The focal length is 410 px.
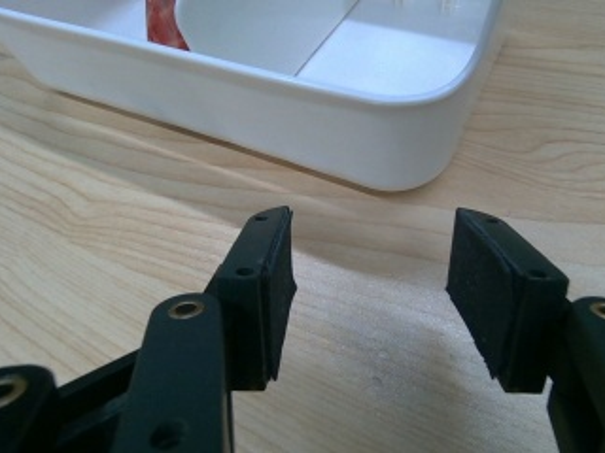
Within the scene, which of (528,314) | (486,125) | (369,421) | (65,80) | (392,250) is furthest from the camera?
(65,80)

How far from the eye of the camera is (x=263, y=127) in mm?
140

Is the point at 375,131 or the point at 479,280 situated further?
the point at 375,131

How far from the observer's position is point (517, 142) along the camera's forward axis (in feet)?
0.513

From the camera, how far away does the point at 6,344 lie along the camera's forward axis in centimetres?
14.4

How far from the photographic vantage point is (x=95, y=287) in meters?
0.151

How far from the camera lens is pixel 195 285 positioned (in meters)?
0.144

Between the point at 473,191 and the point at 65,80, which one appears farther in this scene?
the point at 65,80

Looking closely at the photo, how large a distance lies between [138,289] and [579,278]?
146 mm

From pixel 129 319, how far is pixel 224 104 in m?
0.078

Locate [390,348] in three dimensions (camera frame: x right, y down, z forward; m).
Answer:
(0.026, 0.036, 0.121)

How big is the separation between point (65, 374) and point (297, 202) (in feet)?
0.308

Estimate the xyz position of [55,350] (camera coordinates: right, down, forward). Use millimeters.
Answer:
(-80, 40, 139)

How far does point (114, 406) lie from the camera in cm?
6.6

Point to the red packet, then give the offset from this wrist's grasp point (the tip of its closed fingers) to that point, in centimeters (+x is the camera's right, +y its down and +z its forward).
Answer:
[163,25], offset (-7.0, -8.3, 4.8)

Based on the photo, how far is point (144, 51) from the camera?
133 millimetres

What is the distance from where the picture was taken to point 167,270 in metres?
0.150

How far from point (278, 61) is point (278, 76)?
74 millimetres
